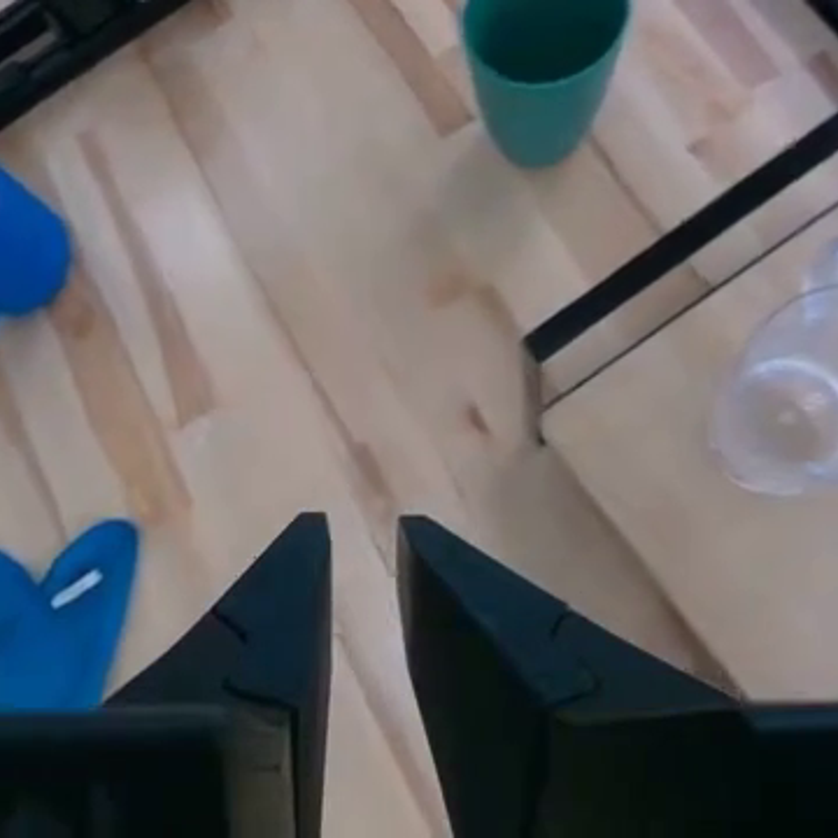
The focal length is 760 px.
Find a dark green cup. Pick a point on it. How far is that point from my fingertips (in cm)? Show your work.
Where the fingertips would meet: at (382, 545), depth ≈ 10.9 cm
Dark green cup: at (541, 45), depth ≈ 40.5 cm
Forward = object depth - fingertip depth = 40.5 - 10.9 = 29.6 cm
Right of the fingertips ≈ 11.4 cm
Down from the fingertips ≈ -21.8 cm
Straight-line distance = √(forward² + right² + down²) = √(29.6² + 11.4² + (-21.8)²) = 38.5 cm
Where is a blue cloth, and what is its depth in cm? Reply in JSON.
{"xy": [10, 655], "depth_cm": 45.8}
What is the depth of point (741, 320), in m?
0.36
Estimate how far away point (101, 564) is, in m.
0.47
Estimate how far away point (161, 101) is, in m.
0.53
